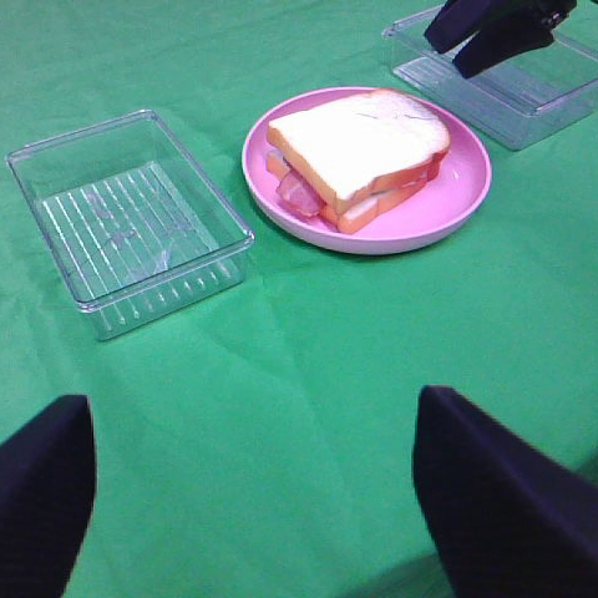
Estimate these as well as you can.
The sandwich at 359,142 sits 432 millimeters from the gripper's fingertips.
